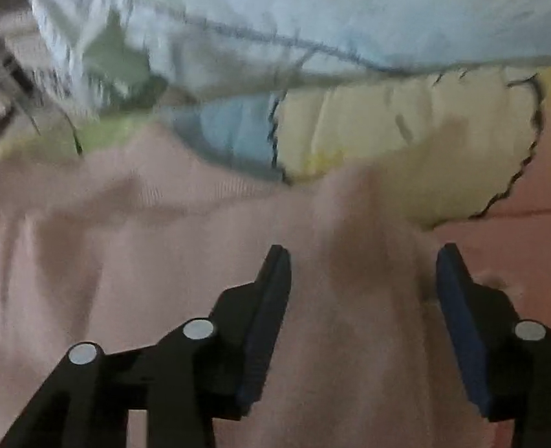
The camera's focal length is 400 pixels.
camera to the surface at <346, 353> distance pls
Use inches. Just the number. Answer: 4.8
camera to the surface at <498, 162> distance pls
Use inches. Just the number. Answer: 5.9
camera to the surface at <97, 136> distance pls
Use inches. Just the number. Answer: 9.8
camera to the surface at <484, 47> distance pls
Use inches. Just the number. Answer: 9.4
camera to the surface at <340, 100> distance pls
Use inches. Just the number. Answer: 7.6
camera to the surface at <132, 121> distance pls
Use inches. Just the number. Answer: 9.7
